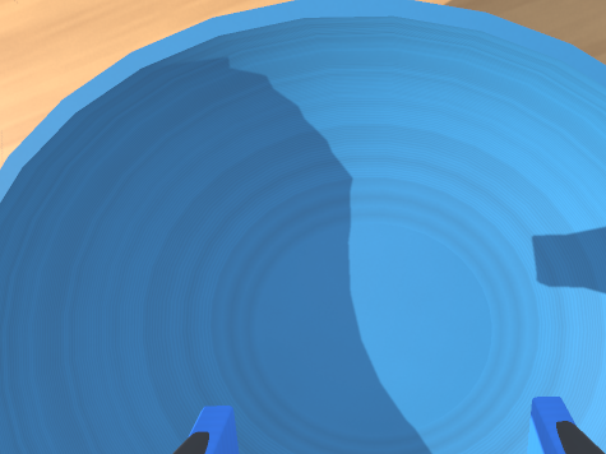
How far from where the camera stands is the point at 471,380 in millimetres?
142

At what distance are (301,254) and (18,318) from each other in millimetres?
67

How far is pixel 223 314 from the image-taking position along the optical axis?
0.150 metres

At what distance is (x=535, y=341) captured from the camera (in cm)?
13.3

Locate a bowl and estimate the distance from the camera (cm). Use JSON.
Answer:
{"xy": [362, 274], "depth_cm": 13.9}

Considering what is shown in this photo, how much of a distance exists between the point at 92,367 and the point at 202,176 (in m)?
0.060

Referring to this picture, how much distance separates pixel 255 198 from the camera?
134 mm

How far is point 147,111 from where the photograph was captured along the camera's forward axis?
10.3cm

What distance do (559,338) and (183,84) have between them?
11.9 centimetres

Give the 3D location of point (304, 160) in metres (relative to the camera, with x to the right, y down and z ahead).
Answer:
(0.001, -0.018, 0.126)

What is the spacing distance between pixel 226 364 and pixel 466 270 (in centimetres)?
7.9

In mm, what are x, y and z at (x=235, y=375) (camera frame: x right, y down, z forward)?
(-19, 46, 156)

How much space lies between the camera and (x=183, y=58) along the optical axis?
0.088 metres

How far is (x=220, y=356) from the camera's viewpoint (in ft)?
0.506

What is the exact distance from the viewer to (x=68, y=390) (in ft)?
0.451
